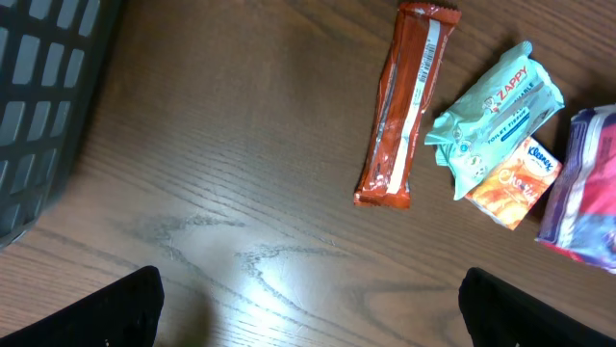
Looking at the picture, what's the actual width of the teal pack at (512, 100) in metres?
roughly 0.061 metres
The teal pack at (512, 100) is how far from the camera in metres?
Maybe 0.253 metres.
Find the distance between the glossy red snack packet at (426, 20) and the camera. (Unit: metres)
Roughly 0.254 metres.
